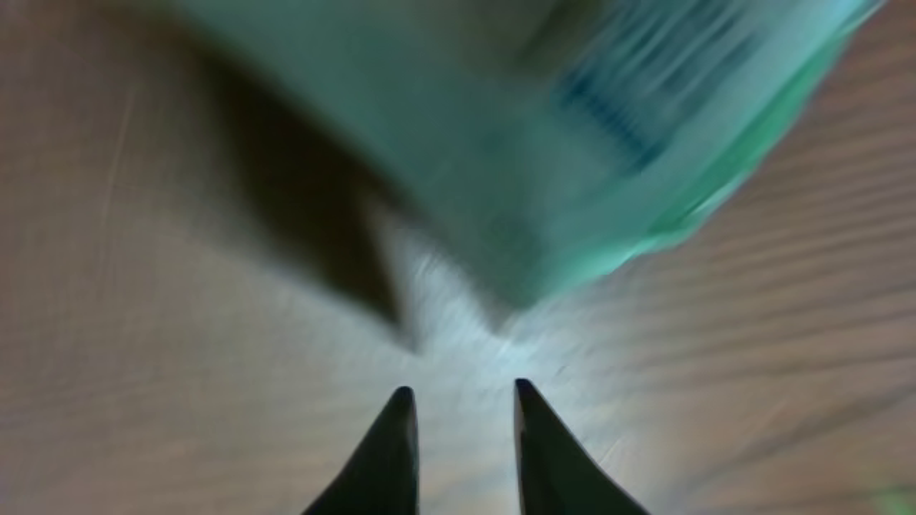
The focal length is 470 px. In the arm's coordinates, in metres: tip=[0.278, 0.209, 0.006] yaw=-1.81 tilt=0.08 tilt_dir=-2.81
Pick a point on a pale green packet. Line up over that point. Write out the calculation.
Pale green packet: pixel (541, 213)
Going straight down, the gripper lands at: (450, 366)
Gap right in the picture ≈ 0.017 m
Gap up in the picture ≈ 0.040 m
Picture right, in the arm's axes = (cos(yaw), sin(yaw)) = (cos(-1.81), sin(-1.81)) = (-0.237, -0.972)
Picture up, in the arm's axes = (-sin(yaw), cos(yaw)) = (0.972, -0.237)
Move = gap right · picture right + gap up · picture up = 0.017 · (-0.237, -0.972) + 0.040 · (0.972, -0.237) = (0.035, -0.026) m
New position = tip + move = (0.278, 0.209) + (0.035, -0.026) = (0.313, 0.183) m
Length of the move = √(0.035² + (-0.026)²) = 0.044 m
Lined up to begin with (within 0.02 m)? 0.044 ≥ 0.02, so no
